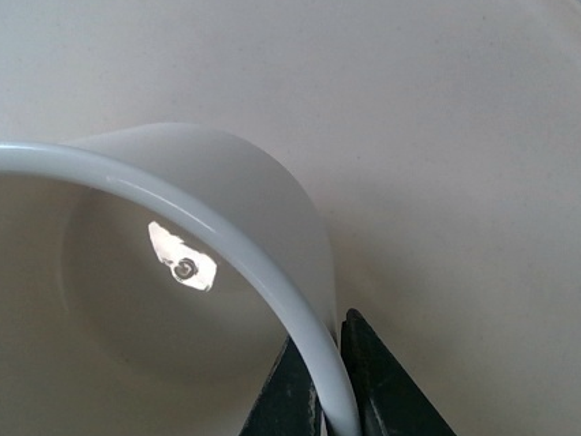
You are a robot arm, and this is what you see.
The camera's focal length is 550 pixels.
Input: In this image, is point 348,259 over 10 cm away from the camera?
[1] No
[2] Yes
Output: 2
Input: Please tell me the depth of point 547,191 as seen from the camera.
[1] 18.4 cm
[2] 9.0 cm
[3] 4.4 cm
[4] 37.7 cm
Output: 1
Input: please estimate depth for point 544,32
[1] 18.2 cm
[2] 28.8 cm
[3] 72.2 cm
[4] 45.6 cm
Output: 1
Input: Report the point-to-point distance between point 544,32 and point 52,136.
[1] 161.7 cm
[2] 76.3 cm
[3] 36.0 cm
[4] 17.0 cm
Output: 4
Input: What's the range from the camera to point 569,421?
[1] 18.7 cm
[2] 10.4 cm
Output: 1
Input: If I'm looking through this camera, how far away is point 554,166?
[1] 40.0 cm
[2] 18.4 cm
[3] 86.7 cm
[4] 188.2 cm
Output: 2
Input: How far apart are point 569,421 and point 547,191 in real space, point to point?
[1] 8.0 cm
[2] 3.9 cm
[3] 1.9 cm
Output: 1
